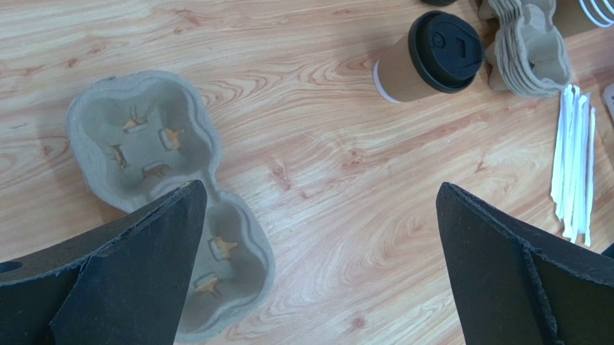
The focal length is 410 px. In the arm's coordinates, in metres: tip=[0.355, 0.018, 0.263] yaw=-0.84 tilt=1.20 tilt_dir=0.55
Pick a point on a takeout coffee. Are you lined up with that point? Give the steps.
Takeout coffee: at (430, 55)
Going straight down, the gripper lands at: (200, 233)
Error right in the image ≈ 0.187 m
Error up in the image ≈ 0.173 m
Image right, in the arm's axes = (cos(yaw), sin(yaw)) = (cos(-0.84), sin(-0.84)) = (0.667, -0.745)
Image up, in the arm's axes = (-sin(yaw), cos(yaw)) = (0.745, 0.667)
Move = error right * image right + error up * image up = 0.187 * (0.667, -0.745) + 0.173 * (0.745, 0.667) = (0.254, -0.024) m
Goal = tip + move = (0.355, 0.018) + (0.254, -0.024) = (0.609, -0.006) m
Length of the move = sqrt(0.254^2 + (-0.024)^2) = 0.255 m
Lined up (within 0.02 m)? 0.255 >= 0.02, so no
